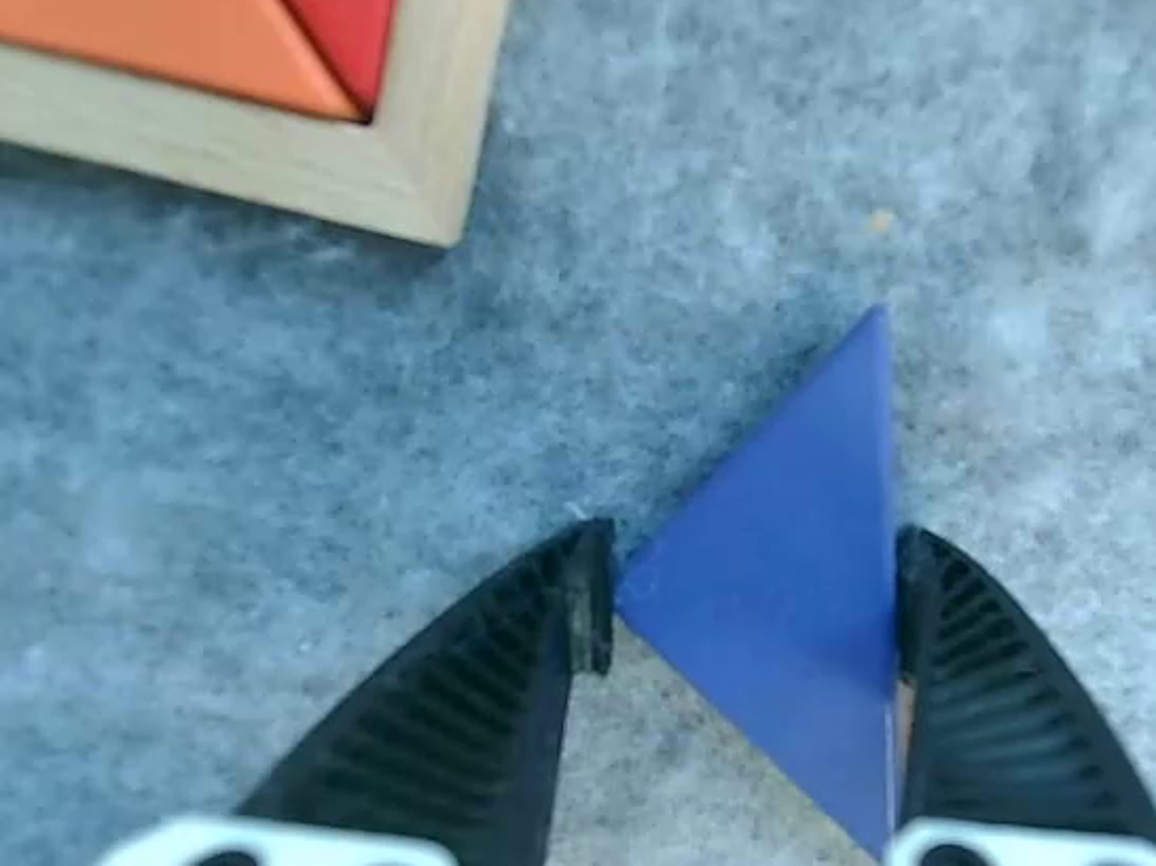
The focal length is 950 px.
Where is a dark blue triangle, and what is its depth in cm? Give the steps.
Location: (759, 591)
Edges: (621, 587), (894, 581)
Apparent size = √((894 - 621)² + (587 - 581)²) = 273 px
Physical size ≈ 3.1 cm
Distance from the camera = focal length · physical size / apparent size = 950 · 3.1 / 273 = 10.8 cm
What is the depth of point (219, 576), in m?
0.11
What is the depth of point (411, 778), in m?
0.08
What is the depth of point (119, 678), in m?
0.12
